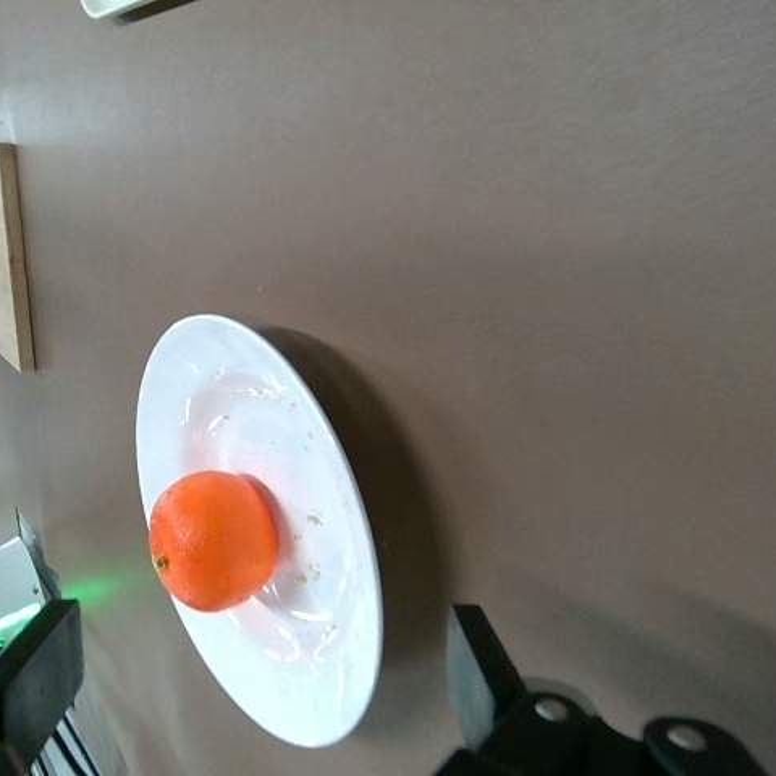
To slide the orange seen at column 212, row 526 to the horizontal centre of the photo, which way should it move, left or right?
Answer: Right.
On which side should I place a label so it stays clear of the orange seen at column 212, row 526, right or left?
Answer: Right.
